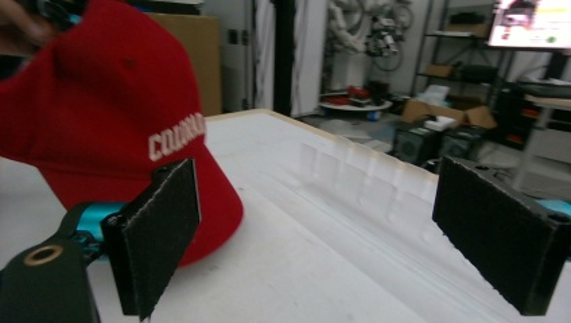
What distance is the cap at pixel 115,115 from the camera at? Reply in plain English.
I'd say 0.21 m.
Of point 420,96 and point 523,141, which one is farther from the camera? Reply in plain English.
That would be point 420,96.
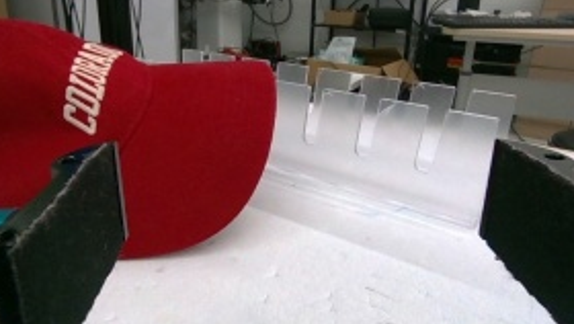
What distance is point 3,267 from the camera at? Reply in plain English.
I'd say 0.06 m.
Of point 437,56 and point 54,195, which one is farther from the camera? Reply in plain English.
That would be point 437,56.
